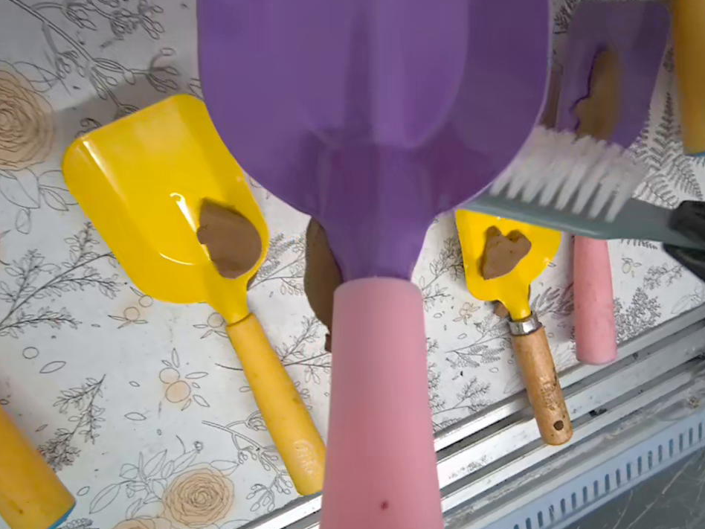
Query: Which is nearer in depth, point (690, 218) or point (415, 301)?
Result: Closer: point (415, 301)
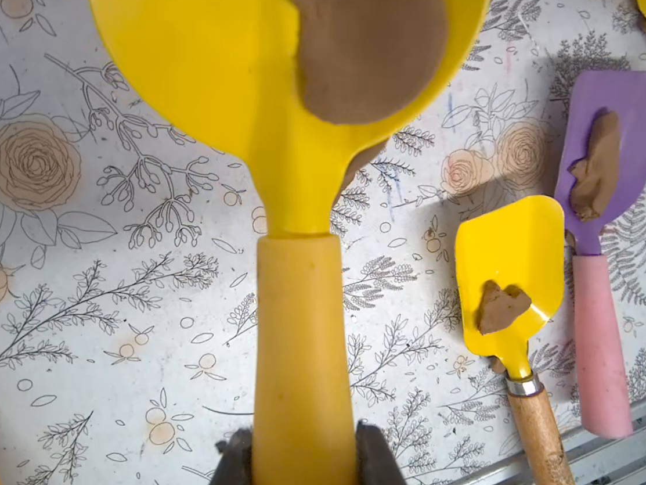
Query: Which is nearer in depth, point (83, 45) or point (389, 264)?
Result: Closer: point (83, 45)
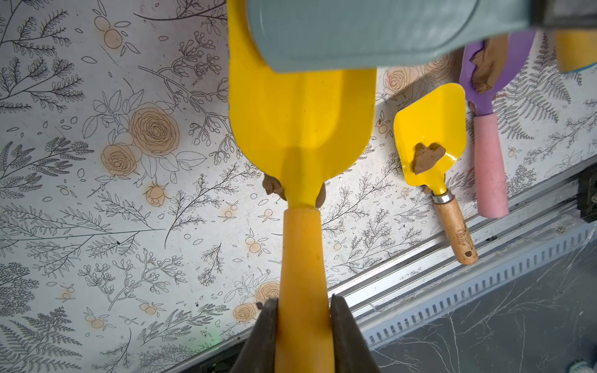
Query: Which is nearer in depth, point (71, 306) or point (200, 91)?
Result: Closer: point (200, 91)
